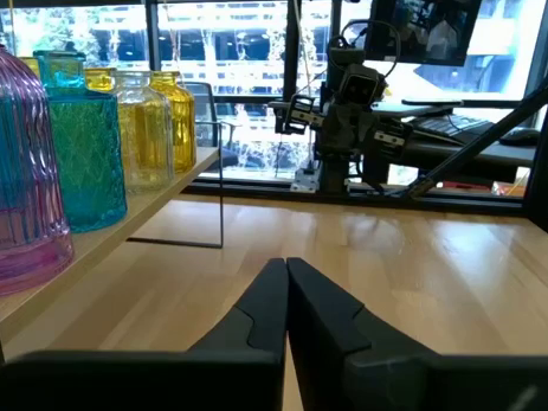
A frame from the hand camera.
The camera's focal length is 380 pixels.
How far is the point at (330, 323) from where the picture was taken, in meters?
approximately 0.069 m
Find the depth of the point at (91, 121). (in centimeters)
approximately 25.4 cm
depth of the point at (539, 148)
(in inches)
approximately 26.8 in
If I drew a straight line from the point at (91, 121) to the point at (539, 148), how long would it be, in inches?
approximately 28.3 in
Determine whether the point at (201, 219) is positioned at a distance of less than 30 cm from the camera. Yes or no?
no
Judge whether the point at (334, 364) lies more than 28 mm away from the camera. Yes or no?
yes
